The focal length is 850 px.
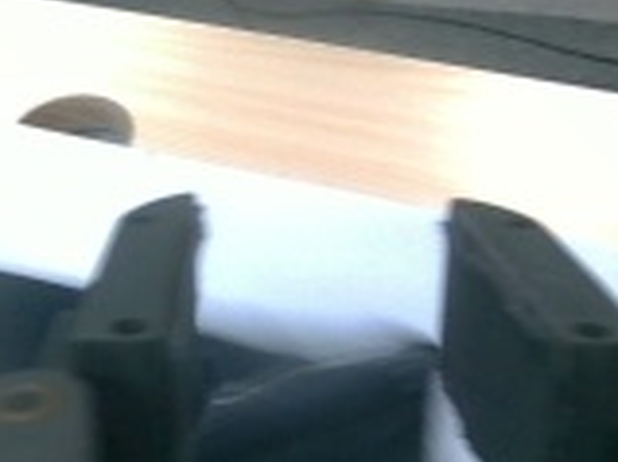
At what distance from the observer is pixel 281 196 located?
0.905 feet

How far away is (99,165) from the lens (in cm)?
28.6

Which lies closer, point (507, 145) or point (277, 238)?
point (277, 238)

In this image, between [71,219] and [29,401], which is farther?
[71,219]

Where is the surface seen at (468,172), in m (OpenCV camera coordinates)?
(0.057, -0.021, 0.311)

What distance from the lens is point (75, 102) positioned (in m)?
0.340

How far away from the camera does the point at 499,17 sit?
1495 mm

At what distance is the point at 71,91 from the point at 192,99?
5.2 cm

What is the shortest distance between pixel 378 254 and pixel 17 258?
0.112 m

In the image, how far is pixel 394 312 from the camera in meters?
0.245

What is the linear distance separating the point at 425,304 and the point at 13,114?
7.52 inches

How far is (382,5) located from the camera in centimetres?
151.4

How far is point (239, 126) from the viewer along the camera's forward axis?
33.0 cm

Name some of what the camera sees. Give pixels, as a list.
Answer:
- cloth (301, 409)

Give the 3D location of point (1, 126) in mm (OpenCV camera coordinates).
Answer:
(-112, -38, 300)

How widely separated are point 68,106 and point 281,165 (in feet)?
0.310

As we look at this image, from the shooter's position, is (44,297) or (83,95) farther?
(83,95)

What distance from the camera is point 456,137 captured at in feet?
1.065
